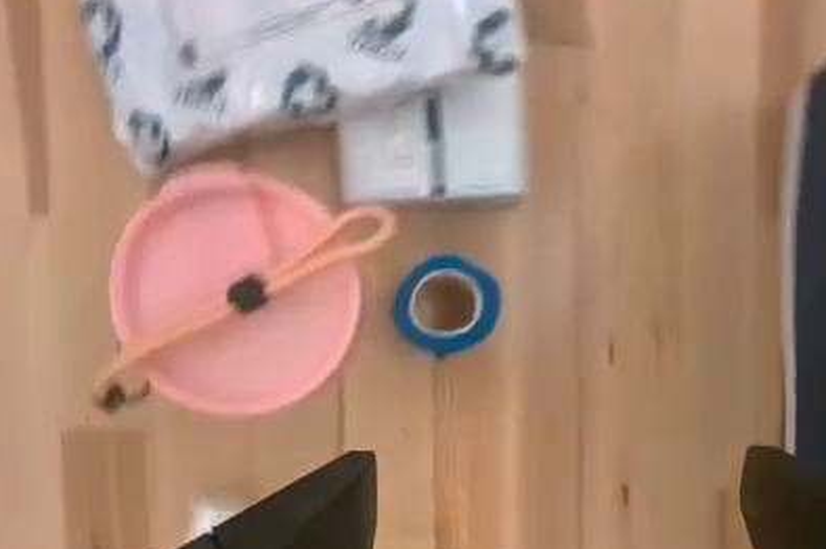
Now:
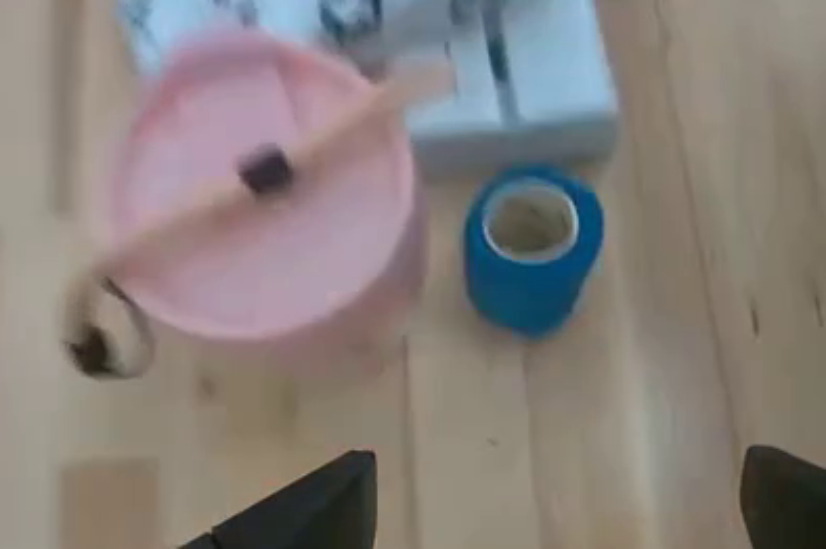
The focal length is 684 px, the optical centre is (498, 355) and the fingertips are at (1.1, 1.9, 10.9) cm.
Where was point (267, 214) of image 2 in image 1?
[248, 319]
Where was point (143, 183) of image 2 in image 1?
[149, 289]
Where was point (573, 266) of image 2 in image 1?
[474, 336]
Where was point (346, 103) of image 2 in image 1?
[311, 237]
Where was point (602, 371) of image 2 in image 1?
[492, 384]
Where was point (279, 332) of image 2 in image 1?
[264, 410]
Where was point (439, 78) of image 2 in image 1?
[384, 230]
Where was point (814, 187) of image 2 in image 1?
[674, 247]
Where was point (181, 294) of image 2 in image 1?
[183, 379]
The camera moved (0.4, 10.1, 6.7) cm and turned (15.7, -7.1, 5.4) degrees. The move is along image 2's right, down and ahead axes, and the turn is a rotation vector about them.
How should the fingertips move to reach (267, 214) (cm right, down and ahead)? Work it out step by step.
In image 1: (248, 319)
Lens distortion: small
Corrected for the turn = (248, 319) rotated by (-15.7, 7.1, -5.4) degrees = (342, 527)
Parallax in y = 527 − 214 = 313 px
Pixels from centre = 527 − 355 = 172 px
Depth = (focal length × move down − pixels from centre × move ahead) ÷ parallax = (684 × 10.1 − 172 × 6.7) ÷ 313 = (6908.4 − 1152.4) ÷ 313 = 5756 ÷ 313 = 18.4 cm
Right of the camera = (x − centre x) × depth ÷ focal length = (267 − 498) × 18.4 ÷ 684 = -6.2 cm
Down from the camera = (y − centre y) × depth ÷ focal length = (214 − 355) × 18.4 ÷ 684 = -3.8 cm
Offset = (right, down, depth) − fingertips = (-6.2, -3.8, 18.4) − (1.1, 1.9, 10.9) = (-7.3, -5.7, 7.5) cm
Is that point where the fingertips would close? no
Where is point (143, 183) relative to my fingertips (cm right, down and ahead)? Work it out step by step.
In image 1: (149, 289)
Lens distortion: small
Corrected for the turn = (149, 289) rotated by (-15.7, 7.1, -5.4) degrees = (250, 505)
Parallax in y = 505 − 183 = 322 px
Pixels from centre = 505 − 355 = 150 px
Depth = (focal length × move down − pixels from centre × move ahead) ÷ parallax = (684 × 10.1 − 150 × 6.7) ÷ 322 = (6908.4 − 1005) ÷ 322 = 5903.4 ÷ 322 = 18.3 cm
Right of the camera = (x − centre x) × depth ÷ focal length = (143 − 498) × 18.3 ÷ 684 = -9.5 cm
Down from the camera = (y − centre y) × depth ÷ focal length = (183 − 355) × 18.3 ÷ 684 = -4.6 cm
Offset = (right, down, depth) − fingertips = (-9.5, -4.6, 18.3) − (1.1, 1.9, 10.9) = (-10.6, -6.5, 7.4) cm
Is that point where the fingertips would close? no
